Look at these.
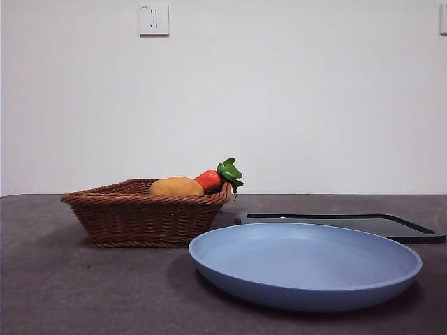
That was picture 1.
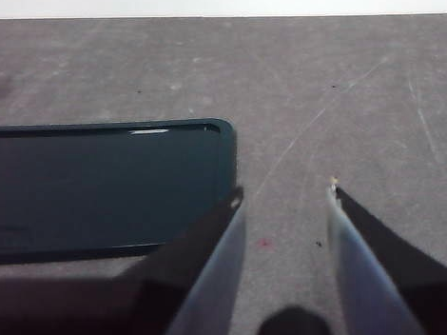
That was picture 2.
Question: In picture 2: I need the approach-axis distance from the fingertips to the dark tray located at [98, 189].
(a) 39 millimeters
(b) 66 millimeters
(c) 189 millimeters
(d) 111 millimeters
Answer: (c)

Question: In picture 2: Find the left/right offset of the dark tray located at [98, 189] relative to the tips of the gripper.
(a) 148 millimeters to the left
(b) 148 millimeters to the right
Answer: (a)

